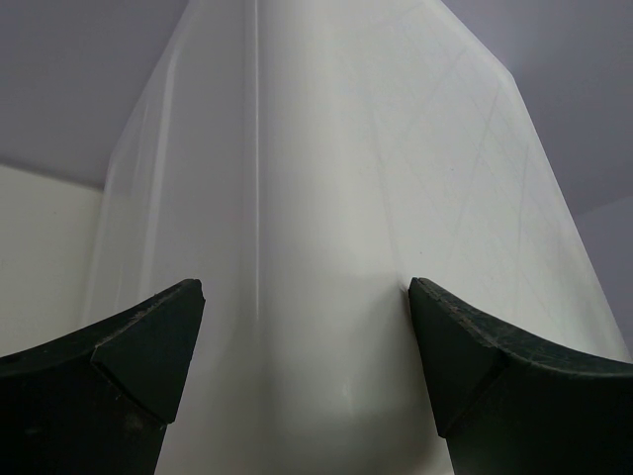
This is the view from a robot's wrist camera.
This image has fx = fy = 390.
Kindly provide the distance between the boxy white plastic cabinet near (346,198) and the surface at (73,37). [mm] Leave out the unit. 384
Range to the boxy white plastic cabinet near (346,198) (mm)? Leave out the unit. 136
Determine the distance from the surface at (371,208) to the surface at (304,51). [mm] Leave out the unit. 74
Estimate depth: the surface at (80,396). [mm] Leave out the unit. 75
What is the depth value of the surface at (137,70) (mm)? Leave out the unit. 408
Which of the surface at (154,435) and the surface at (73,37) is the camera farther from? surface at (73,37)
